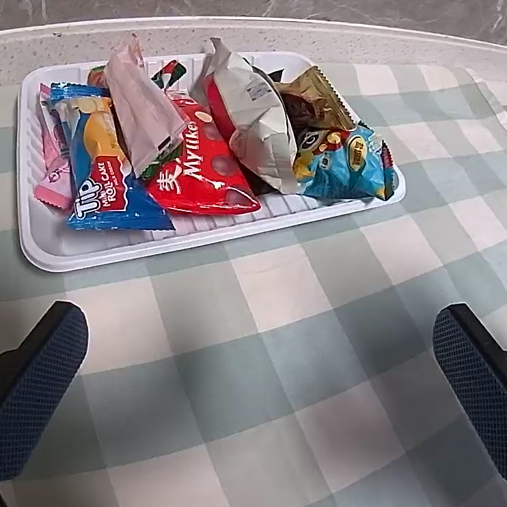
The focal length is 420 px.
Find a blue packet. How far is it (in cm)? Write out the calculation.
Pixel: (338, 164)
Edge pixels: (344, 198), (345, 131)
Apparent size = √((345 − 344)² + (198 − 131)²) = 67 px
Real size ≈ 5.7 cm
Depth = focal length × real size / apparent size = 420 × 5.7 / 67 = 35.7 cm
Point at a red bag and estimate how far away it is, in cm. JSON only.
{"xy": [201, 182], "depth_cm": 32.6}
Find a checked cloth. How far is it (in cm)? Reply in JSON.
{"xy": [258, 456], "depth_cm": 22.4}
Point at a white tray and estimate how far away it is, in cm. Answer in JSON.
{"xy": [50, 244], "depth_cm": 30.4}
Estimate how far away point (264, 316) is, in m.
0.303
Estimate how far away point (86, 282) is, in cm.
29.3
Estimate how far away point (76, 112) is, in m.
0.311
